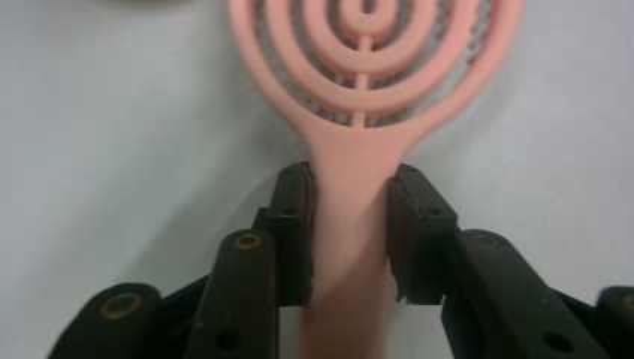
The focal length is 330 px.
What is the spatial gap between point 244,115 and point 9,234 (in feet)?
0.316

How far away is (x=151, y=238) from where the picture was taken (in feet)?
0.375

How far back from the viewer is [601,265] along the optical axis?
10.3 centimetres

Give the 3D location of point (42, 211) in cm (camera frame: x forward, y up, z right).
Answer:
(11.8, -1.2, -10.1)

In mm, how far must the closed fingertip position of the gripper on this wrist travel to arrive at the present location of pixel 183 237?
58

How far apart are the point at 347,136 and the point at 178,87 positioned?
0.249 feet

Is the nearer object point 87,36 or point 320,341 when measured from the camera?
point 320,341

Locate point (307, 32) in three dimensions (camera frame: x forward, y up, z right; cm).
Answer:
(8.1, 3.7, -0.2)

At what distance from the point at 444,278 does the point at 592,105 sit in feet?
0.298

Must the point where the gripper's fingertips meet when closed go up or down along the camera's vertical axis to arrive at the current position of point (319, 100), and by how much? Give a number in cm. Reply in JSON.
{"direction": "up", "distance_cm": 2.7}

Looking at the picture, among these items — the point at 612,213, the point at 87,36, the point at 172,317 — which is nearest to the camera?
the point at 172,317

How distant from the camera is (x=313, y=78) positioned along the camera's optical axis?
7.8cm

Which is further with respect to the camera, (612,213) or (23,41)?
(23,41)

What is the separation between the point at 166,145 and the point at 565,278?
0.468 ft

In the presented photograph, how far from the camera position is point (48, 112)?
12.3 centimetres

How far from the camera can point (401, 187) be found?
0.255ft

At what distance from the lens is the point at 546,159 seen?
10.8 centimetres

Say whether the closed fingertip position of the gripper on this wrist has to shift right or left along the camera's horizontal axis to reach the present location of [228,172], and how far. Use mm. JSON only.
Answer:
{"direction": "left", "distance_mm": 41}

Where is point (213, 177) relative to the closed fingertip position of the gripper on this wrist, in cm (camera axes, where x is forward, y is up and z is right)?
(0.2, 0.8, -4.7)

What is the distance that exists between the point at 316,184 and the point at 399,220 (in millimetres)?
23

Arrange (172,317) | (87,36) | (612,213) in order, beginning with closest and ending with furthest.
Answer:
(172,317) < (612,213) < (87,36)

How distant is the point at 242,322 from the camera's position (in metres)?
0.050

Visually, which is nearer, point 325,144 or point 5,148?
point 325,144

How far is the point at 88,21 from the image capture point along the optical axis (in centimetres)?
12.7

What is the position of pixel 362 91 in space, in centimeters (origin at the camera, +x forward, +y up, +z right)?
(7.7, 2.1, 1.1)

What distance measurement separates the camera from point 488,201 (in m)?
0.108

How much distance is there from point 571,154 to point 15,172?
19.9cm
